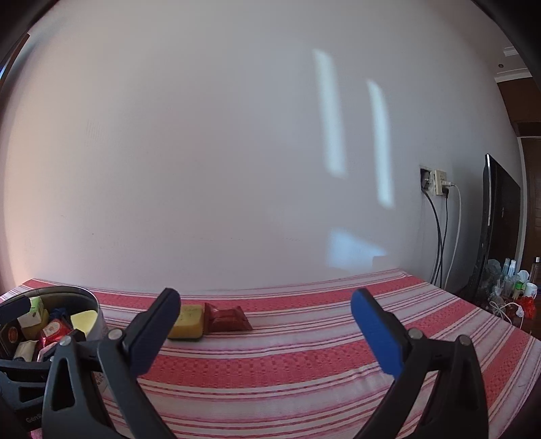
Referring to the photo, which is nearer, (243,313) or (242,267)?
(243,313)

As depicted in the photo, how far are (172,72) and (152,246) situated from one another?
1.325 ft

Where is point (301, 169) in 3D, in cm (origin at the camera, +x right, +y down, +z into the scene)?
(7.6, -13.1, 42.7)

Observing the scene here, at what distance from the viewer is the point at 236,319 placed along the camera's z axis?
0.290m

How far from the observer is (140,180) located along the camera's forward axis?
373 millimetres

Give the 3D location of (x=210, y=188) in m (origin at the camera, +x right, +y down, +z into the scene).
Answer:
(-0.111, -0.084, 0.402)

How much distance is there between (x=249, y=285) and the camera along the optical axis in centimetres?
44.9

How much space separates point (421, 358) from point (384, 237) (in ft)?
1.715

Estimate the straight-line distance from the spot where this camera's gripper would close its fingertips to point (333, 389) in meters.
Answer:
0.158

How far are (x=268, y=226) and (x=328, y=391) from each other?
33.0cm

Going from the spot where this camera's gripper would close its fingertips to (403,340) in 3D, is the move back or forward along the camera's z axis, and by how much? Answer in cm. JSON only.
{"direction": "back", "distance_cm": 7.2}

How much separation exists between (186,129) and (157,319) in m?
0.404

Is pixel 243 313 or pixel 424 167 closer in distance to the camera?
pixel 243 313

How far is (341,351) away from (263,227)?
284 millimetres

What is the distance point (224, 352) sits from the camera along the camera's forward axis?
239 millimetres

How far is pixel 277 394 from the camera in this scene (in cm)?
16.8

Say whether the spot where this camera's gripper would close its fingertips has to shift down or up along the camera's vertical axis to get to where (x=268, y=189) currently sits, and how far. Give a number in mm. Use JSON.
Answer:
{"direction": "up", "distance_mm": 120}

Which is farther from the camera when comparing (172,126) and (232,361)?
(172,126)

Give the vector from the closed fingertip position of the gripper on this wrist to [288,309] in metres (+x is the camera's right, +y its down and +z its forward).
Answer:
(0.041, 0.105, 0.226)

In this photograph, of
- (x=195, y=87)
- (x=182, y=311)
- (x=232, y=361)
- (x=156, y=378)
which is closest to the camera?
(x=156, y=378)

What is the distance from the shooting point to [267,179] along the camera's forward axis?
16.48 inches

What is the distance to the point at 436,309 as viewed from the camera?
0.276 m

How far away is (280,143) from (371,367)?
1.400 feet

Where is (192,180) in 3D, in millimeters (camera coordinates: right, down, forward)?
(-147, -102, 393)

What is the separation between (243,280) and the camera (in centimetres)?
44.5

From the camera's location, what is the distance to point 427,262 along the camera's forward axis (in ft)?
1.798

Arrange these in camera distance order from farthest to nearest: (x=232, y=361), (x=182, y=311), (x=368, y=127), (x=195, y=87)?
(x=368, y=127), (x=195, y=87), (x=182, y=311), (x=232, y=361)
